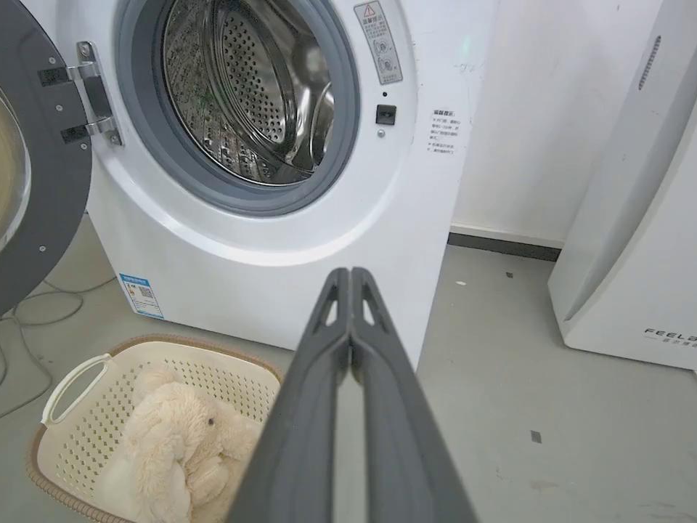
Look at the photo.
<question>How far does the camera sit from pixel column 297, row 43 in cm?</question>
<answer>73.6</answer>
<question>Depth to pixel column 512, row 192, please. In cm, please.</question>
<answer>90.8</answer>
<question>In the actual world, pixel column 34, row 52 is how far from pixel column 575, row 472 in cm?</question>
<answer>94.5</answer>
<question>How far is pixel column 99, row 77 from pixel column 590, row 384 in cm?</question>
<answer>96.6</answer>
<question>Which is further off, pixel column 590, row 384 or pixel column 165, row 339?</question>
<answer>pixel column 590, row 384</answer>
